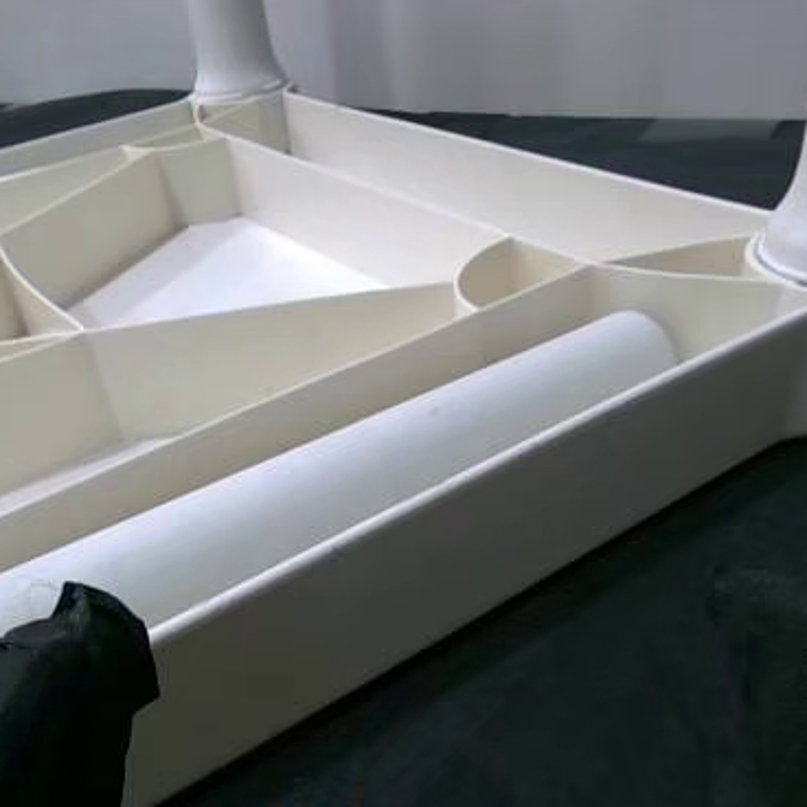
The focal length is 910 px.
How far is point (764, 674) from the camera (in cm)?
9.1
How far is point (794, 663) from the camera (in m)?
0.085
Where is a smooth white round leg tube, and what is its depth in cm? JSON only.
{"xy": [240, 66], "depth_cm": 41.1}
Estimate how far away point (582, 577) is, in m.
0.192
